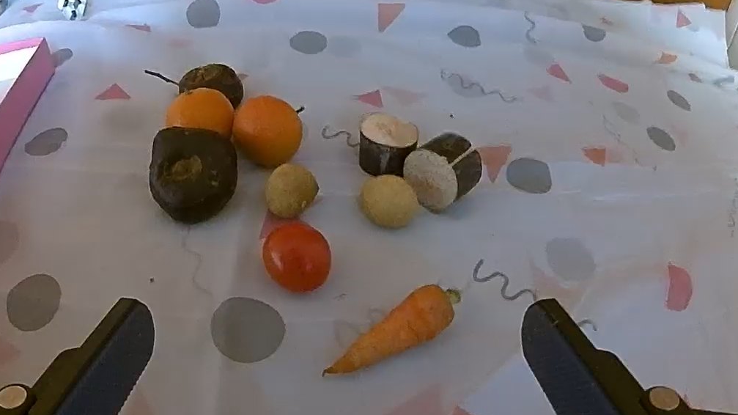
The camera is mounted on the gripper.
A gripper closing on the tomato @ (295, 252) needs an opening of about 31 mm.
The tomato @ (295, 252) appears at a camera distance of 186 mm.
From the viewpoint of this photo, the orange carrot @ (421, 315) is 168 mm away.
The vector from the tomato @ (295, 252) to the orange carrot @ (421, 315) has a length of 58 mm.
